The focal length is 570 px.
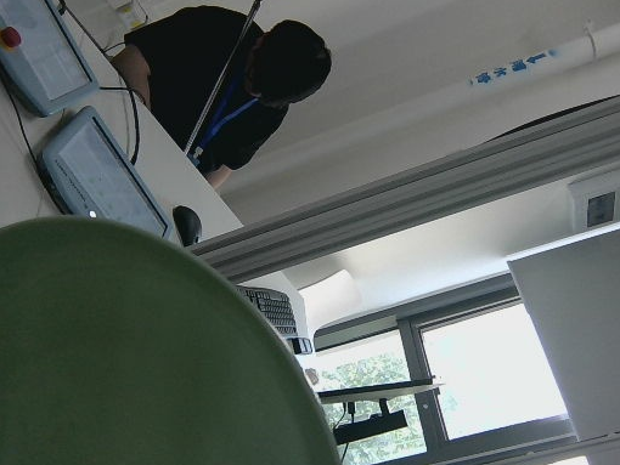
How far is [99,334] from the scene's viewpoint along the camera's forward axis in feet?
0.666

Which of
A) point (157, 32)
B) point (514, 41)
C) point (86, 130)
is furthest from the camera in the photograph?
point (514, 41)

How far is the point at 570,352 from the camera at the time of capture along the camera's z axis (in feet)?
8.465

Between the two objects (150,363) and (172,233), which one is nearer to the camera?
(150,363)

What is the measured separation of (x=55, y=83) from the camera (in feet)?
3.188

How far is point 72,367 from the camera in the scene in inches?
7.96

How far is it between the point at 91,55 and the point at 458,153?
0.887 meters

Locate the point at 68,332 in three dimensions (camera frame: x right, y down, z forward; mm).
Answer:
(-87, 36, 203)

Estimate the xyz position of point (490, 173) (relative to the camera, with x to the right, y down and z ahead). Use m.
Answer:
(0.178, -0.059, 0.558)

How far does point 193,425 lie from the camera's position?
19.6 centimetres

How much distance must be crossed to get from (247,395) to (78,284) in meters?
0.072

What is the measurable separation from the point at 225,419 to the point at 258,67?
4.521 ft

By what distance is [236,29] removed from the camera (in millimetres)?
1571

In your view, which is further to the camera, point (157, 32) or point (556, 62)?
point (556, 62)

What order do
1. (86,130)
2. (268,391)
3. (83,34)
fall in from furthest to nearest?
(83,34), (86,130), (268,391)

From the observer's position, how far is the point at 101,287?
20.3cm

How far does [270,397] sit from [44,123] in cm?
90.4

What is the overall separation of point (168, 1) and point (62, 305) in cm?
253.6

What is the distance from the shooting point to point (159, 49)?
150.0 centimetres

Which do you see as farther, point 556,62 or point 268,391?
point 556,62

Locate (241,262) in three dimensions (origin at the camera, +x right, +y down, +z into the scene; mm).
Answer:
(-76, 34, 625)

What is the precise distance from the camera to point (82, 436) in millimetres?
197

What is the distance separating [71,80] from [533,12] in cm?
228.3
